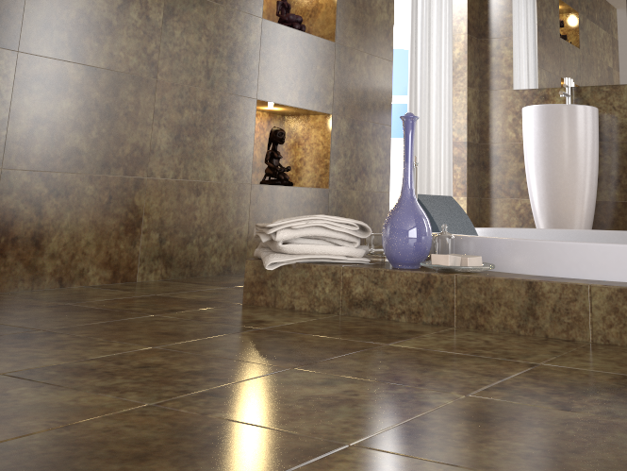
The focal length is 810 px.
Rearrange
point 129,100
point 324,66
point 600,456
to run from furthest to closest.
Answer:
point 324,66 → point 129,100 → point 600,456

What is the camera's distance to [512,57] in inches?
209

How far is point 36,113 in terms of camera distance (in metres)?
2.64

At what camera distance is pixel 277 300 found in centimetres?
241

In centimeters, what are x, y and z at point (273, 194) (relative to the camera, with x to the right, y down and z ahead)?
(-17, -17, 367)

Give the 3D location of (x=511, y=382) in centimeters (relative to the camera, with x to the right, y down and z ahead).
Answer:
(33, 24, 146)

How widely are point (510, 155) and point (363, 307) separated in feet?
11.1

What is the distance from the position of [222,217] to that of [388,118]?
1.42m

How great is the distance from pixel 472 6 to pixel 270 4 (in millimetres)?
1920

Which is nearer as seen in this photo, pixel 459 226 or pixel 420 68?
pixel 459 226

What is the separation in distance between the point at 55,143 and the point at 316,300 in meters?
1.03

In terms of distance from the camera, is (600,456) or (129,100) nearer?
(600,456)

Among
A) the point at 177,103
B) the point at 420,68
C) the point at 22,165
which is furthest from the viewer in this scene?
the point at 420,68

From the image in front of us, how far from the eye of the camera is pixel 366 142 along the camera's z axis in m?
4.28

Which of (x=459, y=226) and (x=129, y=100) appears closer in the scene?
(x=129, y=100)

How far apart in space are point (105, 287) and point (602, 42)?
11.5 feet

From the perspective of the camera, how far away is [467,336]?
6.45ft

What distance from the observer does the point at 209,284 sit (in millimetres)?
3037

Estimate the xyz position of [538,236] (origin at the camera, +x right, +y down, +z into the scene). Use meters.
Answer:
(0.95, 0.01, 3.53)

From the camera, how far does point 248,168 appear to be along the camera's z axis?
3.51 m

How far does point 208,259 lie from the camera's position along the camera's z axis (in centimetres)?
336

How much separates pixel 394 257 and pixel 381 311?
0.14m

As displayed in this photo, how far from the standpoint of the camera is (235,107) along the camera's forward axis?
3410 mm
